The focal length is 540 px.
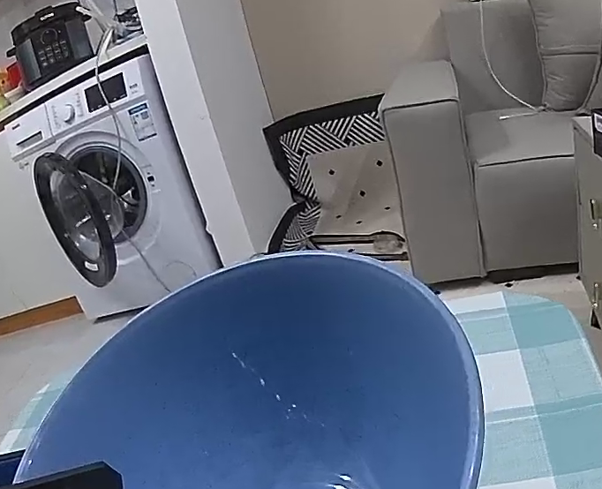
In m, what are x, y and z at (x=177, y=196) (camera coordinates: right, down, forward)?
(-0.392, -0.165, 1.703)

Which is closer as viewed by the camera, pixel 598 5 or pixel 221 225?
pixel 598 5

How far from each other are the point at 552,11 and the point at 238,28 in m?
1.058

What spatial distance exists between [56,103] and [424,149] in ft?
3.889

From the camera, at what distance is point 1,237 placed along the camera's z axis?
2.031m

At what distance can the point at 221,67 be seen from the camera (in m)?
1.732

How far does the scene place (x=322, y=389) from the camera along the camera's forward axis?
191 mm

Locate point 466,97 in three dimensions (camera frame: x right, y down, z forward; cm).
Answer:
(53.3, -52.4, 175.5)

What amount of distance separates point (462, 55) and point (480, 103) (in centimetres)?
18.3

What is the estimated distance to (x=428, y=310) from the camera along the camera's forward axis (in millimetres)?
146

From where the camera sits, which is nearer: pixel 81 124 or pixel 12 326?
pixel 81 124

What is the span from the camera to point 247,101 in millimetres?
1907

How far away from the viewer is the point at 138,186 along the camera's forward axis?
1698 mm

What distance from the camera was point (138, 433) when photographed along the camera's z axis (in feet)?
0.654

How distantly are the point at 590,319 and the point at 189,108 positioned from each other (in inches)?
49.62

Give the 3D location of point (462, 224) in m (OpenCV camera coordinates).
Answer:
(0.398, -0.058, 1.324)

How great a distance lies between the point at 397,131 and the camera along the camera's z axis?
1240 mm

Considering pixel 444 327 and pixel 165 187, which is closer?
pixel 444 327

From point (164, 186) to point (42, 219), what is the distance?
0.614 metres

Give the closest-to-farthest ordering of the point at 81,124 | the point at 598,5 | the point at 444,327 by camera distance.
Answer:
1. the point at 444,327
2. the point at 598,5
3. the point at 81,124

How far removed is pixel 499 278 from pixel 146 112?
3.744 feet

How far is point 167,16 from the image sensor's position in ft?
4.863

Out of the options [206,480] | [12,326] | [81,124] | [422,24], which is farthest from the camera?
[12,326]
